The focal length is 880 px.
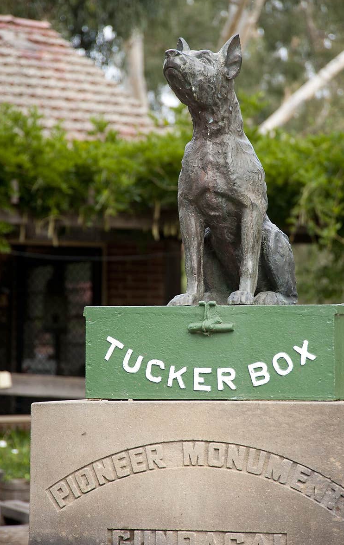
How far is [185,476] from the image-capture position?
3.63m

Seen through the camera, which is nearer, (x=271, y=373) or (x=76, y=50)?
(x=271, y=373)

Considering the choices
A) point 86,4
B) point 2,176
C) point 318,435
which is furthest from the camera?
point 86,4

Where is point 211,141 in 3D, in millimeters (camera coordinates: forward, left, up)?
(3926, -175, 584)

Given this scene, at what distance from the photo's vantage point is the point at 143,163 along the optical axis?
808 centimetres

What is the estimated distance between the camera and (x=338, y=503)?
3.46 metres

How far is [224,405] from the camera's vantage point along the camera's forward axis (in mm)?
3612

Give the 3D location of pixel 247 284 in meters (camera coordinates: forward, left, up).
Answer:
(3.91, -0.34, -0.05)

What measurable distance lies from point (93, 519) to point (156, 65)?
20.2 m

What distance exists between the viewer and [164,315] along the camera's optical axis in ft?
12.3

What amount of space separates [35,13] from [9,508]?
32.6 ft

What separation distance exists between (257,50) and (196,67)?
21571 mm

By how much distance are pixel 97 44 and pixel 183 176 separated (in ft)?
41.5

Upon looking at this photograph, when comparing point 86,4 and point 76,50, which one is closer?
point 76,50

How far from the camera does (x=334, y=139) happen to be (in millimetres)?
8084

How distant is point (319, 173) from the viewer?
794cm

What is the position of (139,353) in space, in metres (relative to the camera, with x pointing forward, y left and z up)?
(3.76, 0.14, -0.35)

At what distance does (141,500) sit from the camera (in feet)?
12.0

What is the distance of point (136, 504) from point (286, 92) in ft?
66.5

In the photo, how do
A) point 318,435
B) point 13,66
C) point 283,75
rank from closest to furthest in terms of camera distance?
point 318,435 → point 13,66 → point 283,75

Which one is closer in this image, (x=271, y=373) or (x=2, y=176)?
(x=271, y=373)

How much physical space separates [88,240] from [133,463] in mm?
7274

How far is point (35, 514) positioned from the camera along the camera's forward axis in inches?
148
